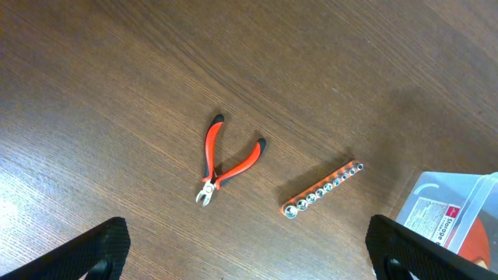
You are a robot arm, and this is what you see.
Moving the white label at (433, 216) toward the orange socket rail at (353, 163): is that a move to the left or to the right in this view?
A: left
B: right
Answer:
A
Which is it in the photo: is the white label at (433, 216) up or down from the orange socket rail at (353, 163)?
A: down
B: up
Answer:
A
Along the gripper's pointing axis, does a displacement of 40 cm bring the fingertips beyond the plane level with the white label at (433, 216)?
A: No
B: Yes
Answer:
B
